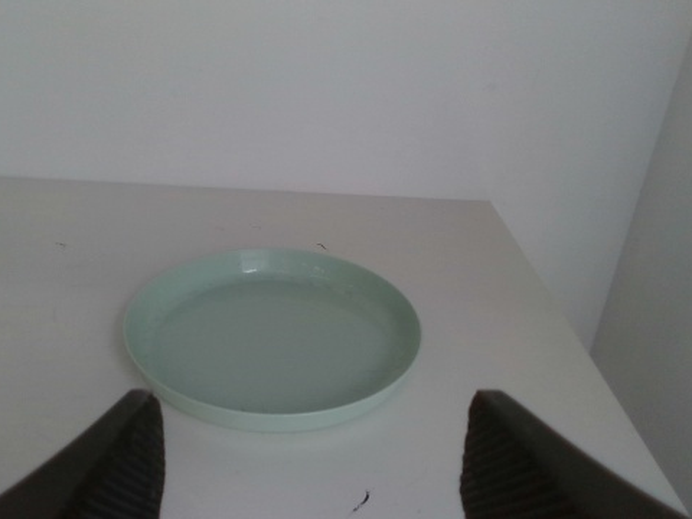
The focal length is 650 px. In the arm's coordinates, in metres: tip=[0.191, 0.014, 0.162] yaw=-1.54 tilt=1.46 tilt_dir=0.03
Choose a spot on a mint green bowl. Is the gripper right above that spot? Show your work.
Mint green bowl: at (273, 333)
Going straight down, the gripper lands: below the image
Error right in the image ≈ -0.009 m
Error up in the image ≈ 0.268 m
Image right, in the arm's axes = (cos(yaw), sin(yaw)) = (cos(-1.54), sin(-1.54)) = (0.031, -1.000)
Image up, in the arm's axes = (-sin(yaw), cos(yaw)) = (1.000, 0.031)
Move = error right * image right + error up * image up = -0.009 * (0.031, -1.000) + 0.268 * (1.000, 0.031) = (0.268, 0.017) m
Goal = tip + move = (0.191, 0.014) + (0.268, 0.017) = (0.459, 0.031) m
Distance to move = sqrt(0.268^2 + 0.017^2) = 0.269 m
Lined up (within 0.02 m)? 0.269 >= 0.02, so no
